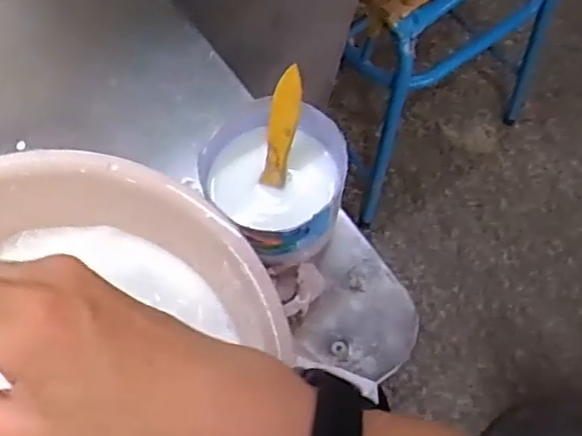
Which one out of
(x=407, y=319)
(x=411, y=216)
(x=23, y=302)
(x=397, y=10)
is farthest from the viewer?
(x=411, y=216)

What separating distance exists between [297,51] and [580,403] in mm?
845

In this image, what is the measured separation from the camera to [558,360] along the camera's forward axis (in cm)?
126.3

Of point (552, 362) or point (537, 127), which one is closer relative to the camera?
point (552, 362)

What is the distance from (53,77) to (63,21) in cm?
6.0

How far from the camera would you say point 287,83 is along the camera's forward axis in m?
0.460

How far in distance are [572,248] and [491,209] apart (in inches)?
6.76

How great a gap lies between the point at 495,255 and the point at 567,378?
259 millimetres

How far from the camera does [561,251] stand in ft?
4.349

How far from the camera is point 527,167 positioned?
1425 millimetres

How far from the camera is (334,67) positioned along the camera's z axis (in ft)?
2.871

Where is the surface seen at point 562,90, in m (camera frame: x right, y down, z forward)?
(0.604, -0.285, 1.496)

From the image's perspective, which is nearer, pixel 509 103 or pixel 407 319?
pixel 407 319

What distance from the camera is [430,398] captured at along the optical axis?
1.233m

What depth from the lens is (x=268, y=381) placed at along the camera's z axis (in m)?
0.261

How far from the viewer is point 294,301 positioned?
0.486m

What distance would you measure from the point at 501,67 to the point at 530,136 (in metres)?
0.169

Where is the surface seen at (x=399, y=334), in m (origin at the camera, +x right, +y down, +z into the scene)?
(0.084, 0.091, 0.516)

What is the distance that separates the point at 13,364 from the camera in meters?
0.209

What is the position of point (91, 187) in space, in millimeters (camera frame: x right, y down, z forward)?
(-134, -21, 435)

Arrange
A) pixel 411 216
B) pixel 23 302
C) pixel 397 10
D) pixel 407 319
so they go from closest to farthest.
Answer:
1. pixel 23 302
2. pixel 407 319
3. pixel 397 10
4. pixel 411 216

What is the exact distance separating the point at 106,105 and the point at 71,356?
1.386 feet

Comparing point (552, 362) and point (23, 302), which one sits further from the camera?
point (552, 362)
